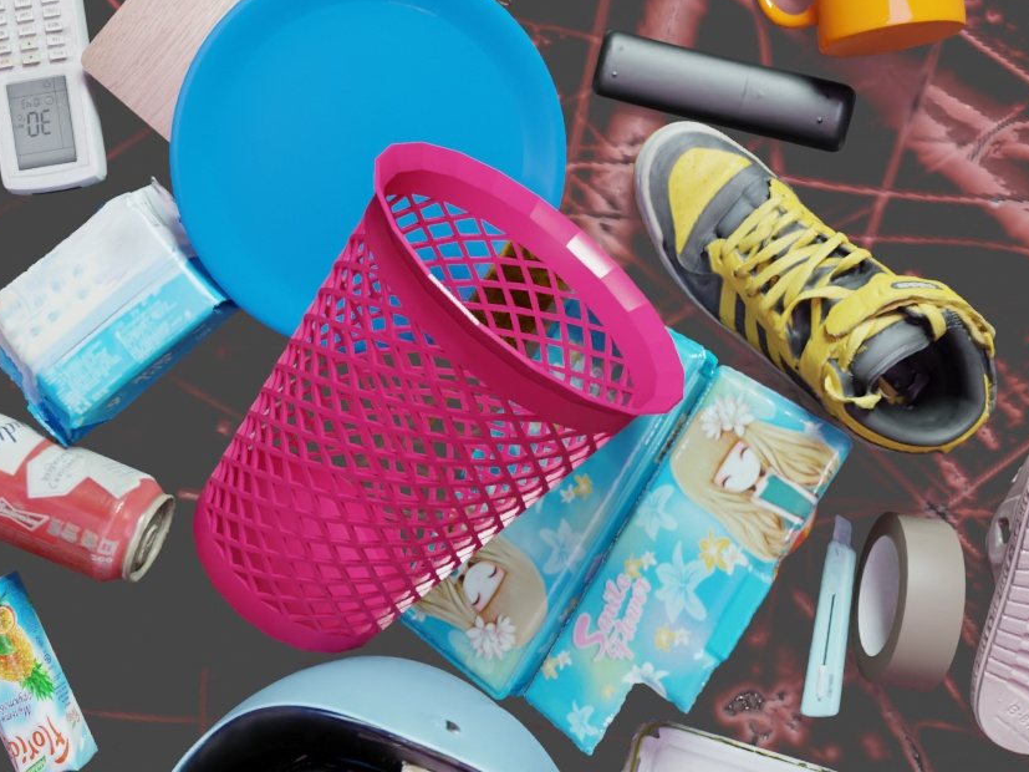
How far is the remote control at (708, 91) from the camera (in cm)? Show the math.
Opposite edges: (597, 61), (849, 121)
Actual span parallel to the image plane ~ 15.1 cm
Span in pixels = sqrt((849 - 597)**2 + (121 - 61)**2) = 259 px
Focal length ~ 1140 px
Distance = focal length * actual span / span in pixels = 1140 * 15.1 / 259 = 66.5 cm
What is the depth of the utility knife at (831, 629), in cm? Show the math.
Opposite edges: (844, 519), (819, 718)
Actual span parallel to the image plane ~ 11.8 cm
Span in pixels = sqrt((844 - 819)**2 + (718 - 519)**2) = 201 px
Distance = focal length * actual span / span in pixels = 1140 * 11.8 / 201 = 66.9 cm
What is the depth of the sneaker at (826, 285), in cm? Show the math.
Opposite edges: (634, 177), (986, 420)
Actual span parallel to the image plane ~ 23.1 cm
Span in pixels = sqrt((986 - 634)**2 + (420 - 177)**2) = 428 px
Distance = focal length * actual span / span in pixels = 1140 * 23.1 / 428 = 61.5 cm
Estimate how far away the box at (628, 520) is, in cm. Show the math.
Opposite edges: (783, 397), (494, 698)
Actual span parallel to the image plane ~ 23.3 cm
Span in pixels = sqrt((783 - 494)**2 + (698 - 397)**2) = 417 px
Distance = focal length * actual span / span in pixels = 1140 * 23.3 / 417 = 63.7 cm
